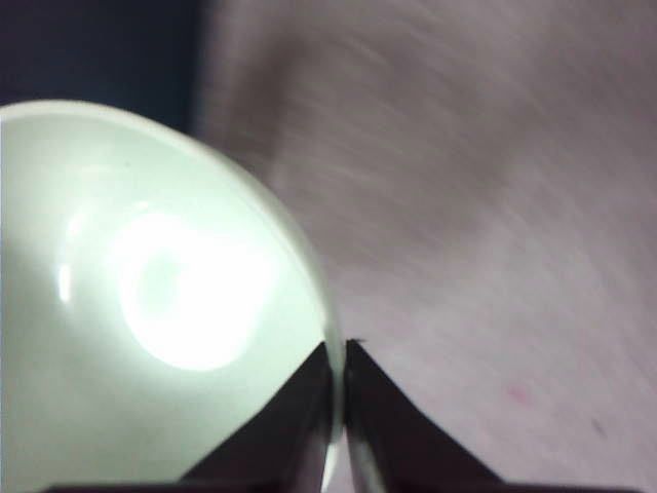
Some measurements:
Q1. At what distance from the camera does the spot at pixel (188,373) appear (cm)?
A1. 17 cm

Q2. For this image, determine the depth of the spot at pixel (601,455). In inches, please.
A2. 9 in

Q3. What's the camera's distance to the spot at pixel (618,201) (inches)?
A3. 8 in

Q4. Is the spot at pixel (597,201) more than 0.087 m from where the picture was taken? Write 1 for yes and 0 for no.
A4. 1

